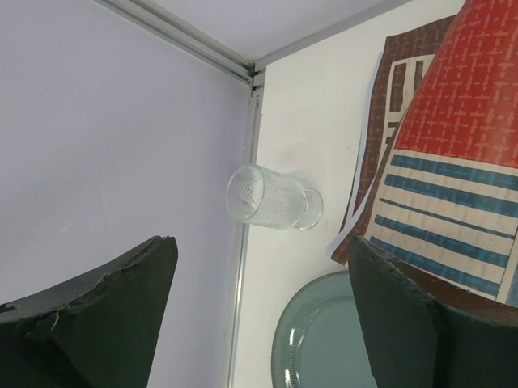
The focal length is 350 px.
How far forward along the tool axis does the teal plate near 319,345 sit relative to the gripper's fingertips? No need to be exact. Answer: ~6 centimetres
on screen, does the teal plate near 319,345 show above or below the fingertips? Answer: below
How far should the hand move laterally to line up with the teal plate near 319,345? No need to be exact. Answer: 7 centimetres right
